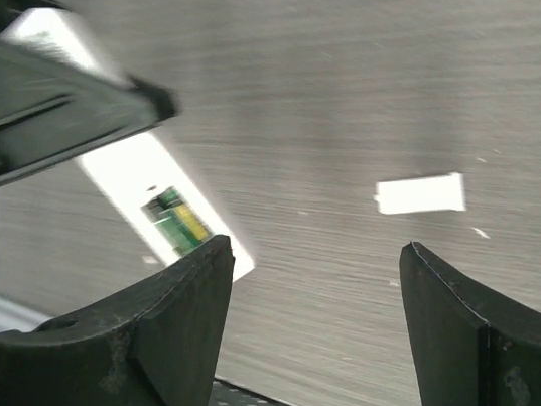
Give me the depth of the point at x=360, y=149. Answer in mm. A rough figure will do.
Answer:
335 mm
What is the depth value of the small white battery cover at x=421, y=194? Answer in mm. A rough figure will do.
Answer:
308 mm
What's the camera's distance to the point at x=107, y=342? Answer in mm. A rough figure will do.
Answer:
67 mm
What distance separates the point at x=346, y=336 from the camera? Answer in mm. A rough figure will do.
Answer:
351 mm
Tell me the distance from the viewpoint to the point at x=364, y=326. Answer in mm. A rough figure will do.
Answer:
342 mm
